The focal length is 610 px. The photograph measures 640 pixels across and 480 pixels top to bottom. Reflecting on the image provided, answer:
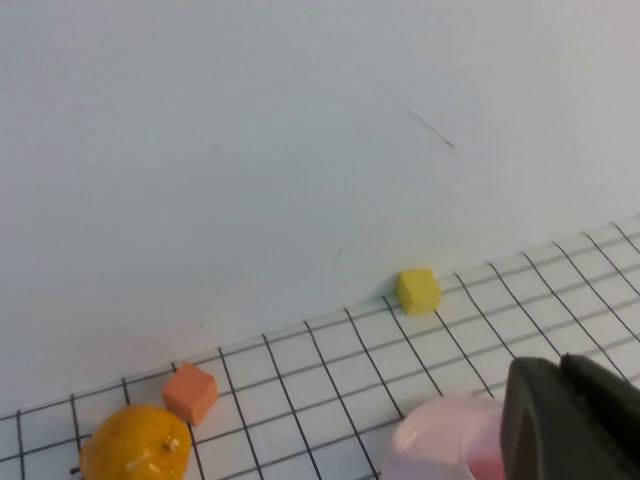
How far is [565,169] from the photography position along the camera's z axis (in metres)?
0.679

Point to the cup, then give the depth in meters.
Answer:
(441,445), 0.571 meters

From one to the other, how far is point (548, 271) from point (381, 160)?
1.054 ft

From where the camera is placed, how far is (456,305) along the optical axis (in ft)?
2.297

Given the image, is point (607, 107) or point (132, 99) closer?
point (132, 99)

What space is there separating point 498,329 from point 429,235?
13.4 centimetres

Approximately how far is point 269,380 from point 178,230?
207 millimetres

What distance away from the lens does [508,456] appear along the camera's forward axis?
11.2cm

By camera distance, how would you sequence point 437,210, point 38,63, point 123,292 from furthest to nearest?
point 437,210 → point 123,292 → point 38,63

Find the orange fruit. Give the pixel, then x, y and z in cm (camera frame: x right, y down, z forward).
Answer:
[135, 455], at (-14.7, 16.5, 48.3)

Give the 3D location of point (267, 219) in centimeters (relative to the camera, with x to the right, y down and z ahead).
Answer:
(-4.8, -2.3, 52.8)

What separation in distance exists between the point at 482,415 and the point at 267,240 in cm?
26.6

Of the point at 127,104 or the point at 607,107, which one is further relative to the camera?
the point at 607,107

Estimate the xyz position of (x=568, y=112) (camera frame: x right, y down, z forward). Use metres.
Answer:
(0.246, -0.134, 0.612)

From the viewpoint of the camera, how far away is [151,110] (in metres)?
0.408

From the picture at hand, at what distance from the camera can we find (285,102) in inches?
17.77

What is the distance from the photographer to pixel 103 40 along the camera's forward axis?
0.362 metres

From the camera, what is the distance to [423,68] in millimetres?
490

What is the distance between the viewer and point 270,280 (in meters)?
0.587
